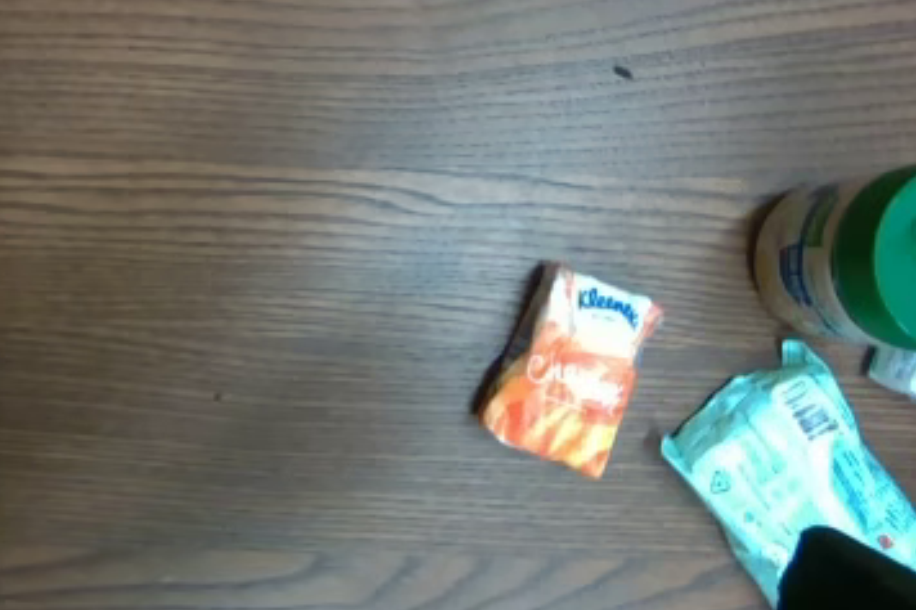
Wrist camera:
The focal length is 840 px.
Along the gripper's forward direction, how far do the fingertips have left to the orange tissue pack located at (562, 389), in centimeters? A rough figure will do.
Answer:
About 20 centimeters.
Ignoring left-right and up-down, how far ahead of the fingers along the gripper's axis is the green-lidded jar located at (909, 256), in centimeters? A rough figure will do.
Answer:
About 18 centimeters.
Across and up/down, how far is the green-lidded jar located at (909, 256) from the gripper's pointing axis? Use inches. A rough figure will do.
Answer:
Right: 7 inches and down: 2 inches.
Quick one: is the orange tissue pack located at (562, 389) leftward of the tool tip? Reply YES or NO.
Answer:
NO.
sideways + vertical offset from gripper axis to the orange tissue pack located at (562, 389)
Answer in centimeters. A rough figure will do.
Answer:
Right: 7 centimeters and down: 11 centimeters.
